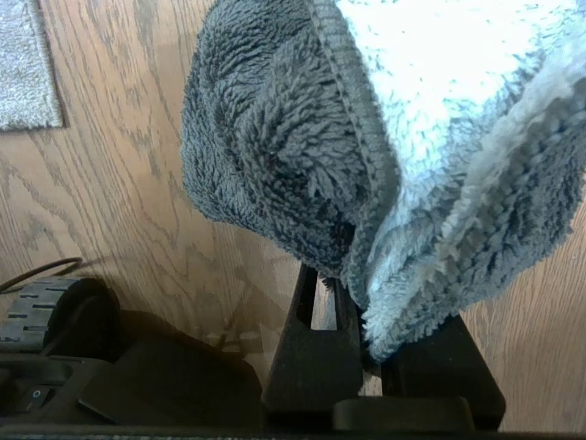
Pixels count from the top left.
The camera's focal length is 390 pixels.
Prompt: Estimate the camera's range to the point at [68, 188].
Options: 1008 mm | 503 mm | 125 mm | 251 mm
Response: 503 mm

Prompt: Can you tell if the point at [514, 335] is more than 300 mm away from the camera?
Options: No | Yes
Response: Yes

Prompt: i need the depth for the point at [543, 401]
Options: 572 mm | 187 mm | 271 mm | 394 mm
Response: 572 mm

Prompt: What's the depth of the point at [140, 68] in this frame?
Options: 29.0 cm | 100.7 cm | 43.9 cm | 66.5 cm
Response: 43.9 cm

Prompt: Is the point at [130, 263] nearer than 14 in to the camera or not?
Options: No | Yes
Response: No

